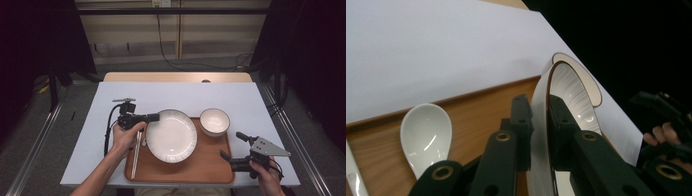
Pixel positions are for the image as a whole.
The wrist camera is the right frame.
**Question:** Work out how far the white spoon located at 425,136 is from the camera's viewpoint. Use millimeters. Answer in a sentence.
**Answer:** From where the picture was taken, the white spoon located at 425,136 is about 158 mm away.

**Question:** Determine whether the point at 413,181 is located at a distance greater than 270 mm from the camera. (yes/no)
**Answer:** no

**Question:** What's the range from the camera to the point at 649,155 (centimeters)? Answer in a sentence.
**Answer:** The camera is separated from the point at 649,155 by 30.6 cm.

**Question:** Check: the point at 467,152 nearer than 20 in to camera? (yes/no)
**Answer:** yes

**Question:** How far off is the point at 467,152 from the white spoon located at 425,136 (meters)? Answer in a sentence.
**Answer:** Going straight from the white spoon located at 425,136 to the point at 467,152 covers 0.046 m.

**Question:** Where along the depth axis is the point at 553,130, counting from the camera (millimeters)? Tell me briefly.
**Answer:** The depth of the point at 553,130 is 79 mm.

